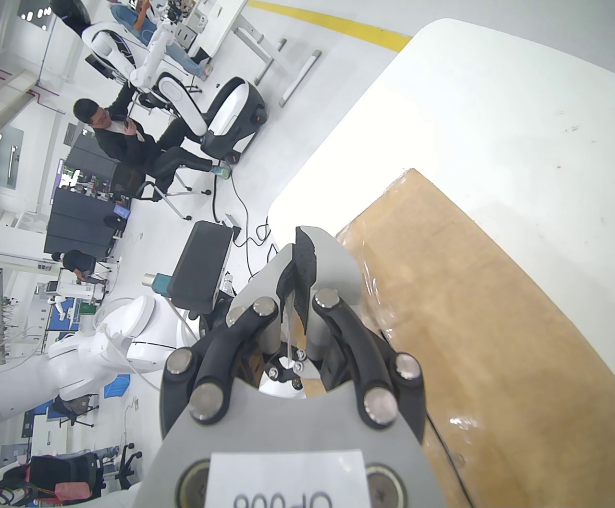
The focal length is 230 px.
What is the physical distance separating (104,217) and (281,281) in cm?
540.1

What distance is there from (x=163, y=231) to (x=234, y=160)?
1.741m

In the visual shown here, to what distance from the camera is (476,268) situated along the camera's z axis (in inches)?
6.74

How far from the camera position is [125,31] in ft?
4.680

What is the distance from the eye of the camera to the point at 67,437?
355.4 centimetres

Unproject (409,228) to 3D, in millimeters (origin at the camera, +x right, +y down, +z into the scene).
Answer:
(106, -14, 217)

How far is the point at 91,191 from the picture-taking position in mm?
3909

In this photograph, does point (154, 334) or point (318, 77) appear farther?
point (318, 77)

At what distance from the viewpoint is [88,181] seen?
384.9 centimetres

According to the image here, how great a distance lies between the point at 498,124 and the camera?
31.3 cm

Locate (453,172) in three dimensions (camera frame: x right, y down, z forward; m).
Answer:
(0.243, -0.110, 0.347)

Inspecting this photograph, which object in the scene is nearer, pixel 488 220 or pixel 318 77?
pixel 488 220

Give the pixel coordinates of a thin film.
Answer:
(288,331)

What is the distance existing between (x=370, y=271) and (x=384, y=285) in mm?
21

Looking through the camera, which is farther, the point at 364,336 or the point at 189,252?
the point at 189,252

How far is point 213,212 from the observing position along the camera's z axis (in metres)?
2.234

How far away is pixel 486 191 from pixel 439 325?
24.5 cm

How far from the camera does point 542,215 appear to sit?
10.17 inches
